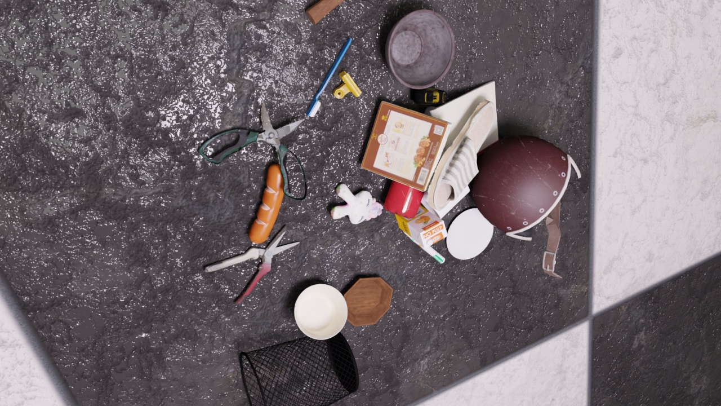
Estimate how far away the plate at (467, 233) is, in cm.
126.4
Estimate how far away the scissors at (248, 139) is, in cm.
96.6
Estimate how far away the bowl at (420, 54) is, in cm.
100.9
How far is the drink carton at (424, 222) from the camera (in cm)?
112.7
